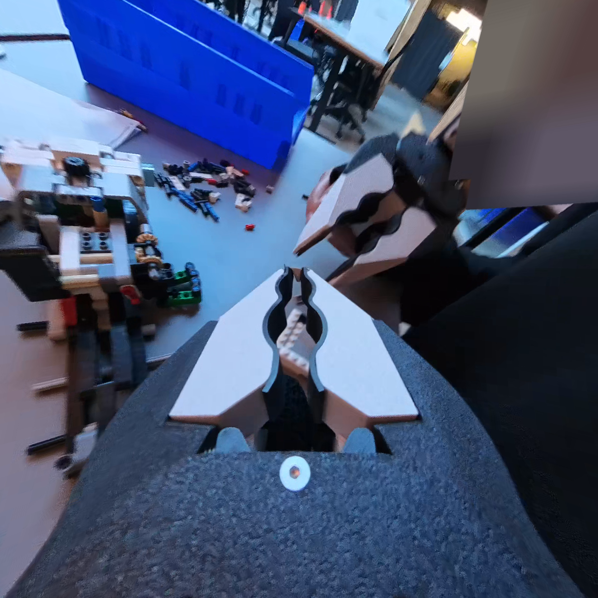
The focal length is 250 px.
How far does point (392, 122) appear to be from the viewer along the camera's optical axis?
4.121 meters

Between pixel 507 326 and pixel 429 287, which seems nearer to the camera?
pixel 507 326

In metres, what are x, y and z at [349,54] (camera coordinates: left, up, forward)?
(-0.435, 2.098, 2.155)

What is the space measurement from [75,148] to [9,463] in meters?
0.184

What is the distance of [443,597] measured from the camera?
37 millimetres

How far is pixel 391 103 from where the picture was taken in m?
4.739

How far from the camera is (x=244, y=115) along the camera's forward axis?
0.329m

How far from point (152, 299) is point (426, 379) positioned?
200 mm

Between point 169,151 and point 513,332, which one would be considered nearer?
point 513,332

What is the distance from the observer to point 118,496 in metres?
0.050

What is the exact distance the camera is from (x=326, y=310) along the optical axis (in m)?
0.102

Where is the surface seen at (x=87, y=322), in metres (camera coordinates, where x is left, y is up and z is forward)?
(0.129, -0.015, 0.153)

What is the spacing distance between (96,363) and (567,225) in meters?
0.437

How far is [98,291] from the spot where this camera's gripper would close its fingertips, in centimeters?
12.7

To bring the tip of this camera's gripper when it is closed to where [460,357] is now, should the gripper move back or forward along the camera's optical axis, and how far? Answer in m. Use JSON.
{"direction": "forward", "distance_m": 0.073}

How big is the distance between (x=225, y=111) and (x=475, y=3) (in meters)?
7.146

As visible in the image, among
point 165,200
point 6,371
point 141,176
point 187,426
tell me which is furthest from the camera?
point 165,200

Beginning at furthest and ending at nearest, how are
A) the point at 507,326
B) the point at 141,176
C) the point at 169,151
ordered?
the point at 169,151 → the point at 507,326 → the point at 141,176

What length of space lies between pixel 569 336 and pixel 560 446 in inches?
2.81

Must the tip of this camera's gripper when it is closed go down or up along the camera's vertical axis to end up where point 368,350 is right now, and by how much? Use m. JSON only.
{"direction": "down", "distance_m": 0.032}

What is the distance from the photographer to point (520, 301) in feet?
0.684

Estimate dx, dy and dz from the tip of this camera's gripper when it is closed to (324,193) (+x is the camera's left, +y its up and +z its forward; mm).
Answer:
(-22, 76, 62)

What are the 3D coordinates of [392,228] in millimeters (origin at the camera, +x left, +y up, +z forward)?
(-67, 50, 179)

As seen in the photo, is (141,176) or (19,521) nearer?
(19,521)

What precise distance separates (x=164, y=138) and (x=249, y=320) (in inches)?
14.02

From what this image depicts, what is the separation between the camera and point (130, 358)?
15.3 centimetres

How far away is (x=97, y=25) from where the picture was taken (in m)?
0.283
